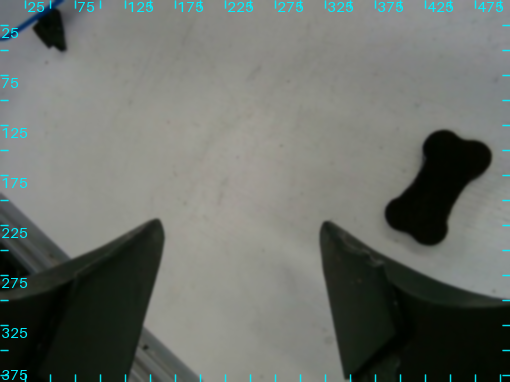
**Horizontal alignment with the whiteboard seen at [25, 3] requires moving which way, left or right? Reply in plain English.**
To center on the whiteboard seen at [25, 3], the arm must translate left.

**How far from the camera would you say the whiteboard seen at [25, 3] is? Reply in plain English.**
The whiteboard seen at [25, 3] sits 404 mm from the camera.

